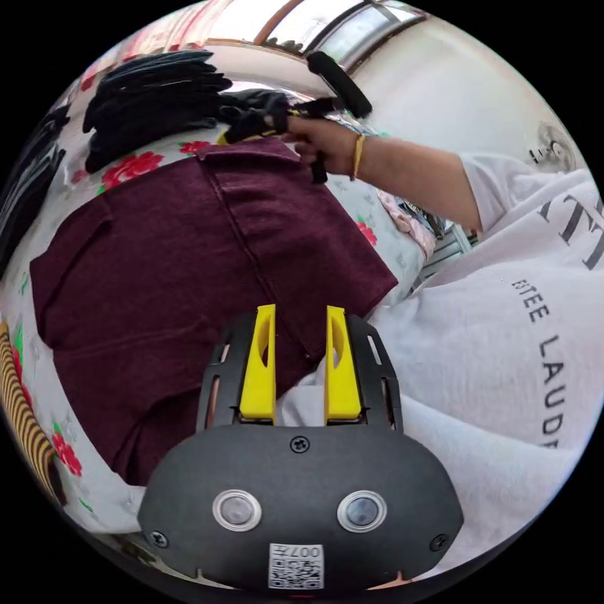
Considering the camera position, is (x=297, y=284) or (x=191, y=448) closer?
(x=191, y=448)

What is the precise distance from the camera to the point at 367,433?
4.8cm

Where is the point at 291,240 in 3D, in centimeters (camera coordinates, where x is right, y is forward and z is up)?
(-1.5, 22.0, 8.5)

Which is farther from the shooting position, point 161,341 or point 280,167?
point 280,167

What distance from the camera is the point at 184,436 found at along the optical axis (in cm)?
10.8

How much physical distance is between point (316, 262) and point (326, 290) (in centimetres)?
4.0

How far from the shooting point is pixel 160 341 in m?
0.122

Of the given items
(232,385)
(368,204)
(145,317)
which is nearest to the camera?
(232,385)

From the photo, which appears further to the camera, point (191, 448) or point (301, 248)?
point (301, 248)

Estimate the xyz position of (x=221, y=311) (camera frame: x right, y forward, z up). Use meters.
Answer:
(-0.078, 0.158, -0.005)

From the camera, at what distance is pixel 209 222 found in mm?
178

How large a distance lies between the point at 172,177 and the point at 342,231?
280 millimetres

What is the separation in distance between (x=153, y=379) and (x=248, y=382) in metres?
0.114

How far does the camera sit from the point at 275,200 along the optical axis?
23.3cm

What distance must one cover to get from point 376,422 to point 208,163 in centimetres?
34.8

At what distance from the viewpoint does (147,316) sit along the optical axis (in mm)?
123

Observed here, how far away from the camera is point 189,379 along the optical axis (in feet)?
0.406

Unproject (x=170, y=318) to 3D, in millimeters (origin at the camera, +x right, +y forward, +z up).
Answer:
(-120, 134, -10)

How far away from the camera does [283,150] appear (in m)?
0.286

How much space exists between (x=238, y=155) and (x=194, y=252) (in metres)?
0.203

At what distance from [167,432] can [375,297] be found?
303 millimetres

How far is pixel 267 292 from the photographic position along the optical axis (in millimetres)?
184

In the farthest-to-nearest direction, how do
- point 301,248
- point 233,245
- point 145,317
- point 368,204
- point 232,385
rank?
1. point 368,204
2. point 301,248
3. point 233,245
4. point 145,317
5. point 232,385
